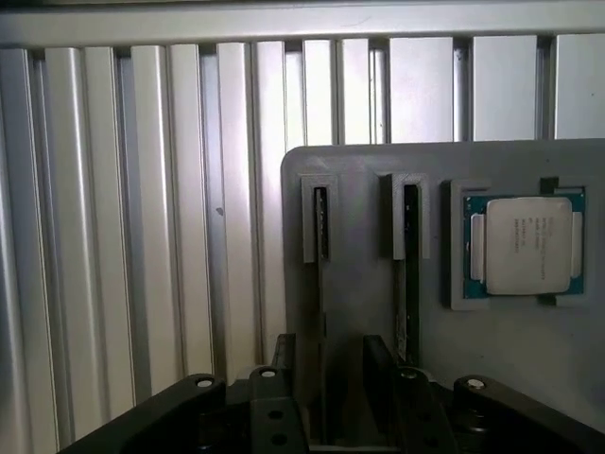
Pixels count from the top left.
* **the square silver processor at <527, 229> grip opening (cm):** 3.8
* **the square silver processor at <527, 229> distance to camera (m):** 0.159
